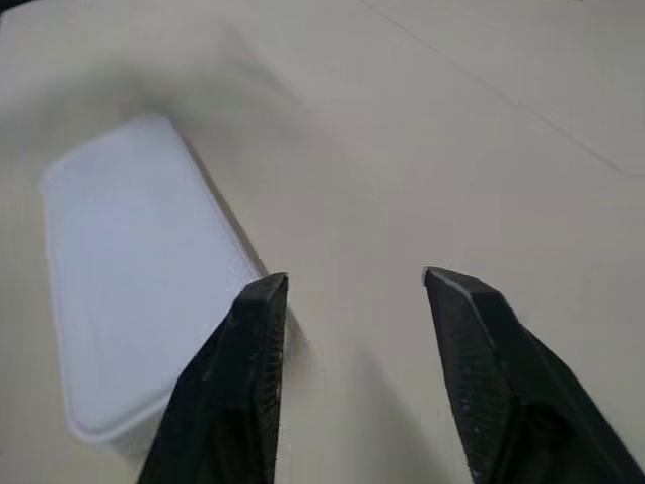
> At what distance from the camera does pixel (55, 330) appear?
Estimated at 7.8 in.
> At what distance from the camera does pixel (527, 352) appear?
Estimated at 2.5 in.
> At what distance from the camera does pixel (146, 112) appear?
Estimated at 12.5 in.
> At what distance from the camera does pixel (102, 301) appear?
Estimated at 7.8 in.
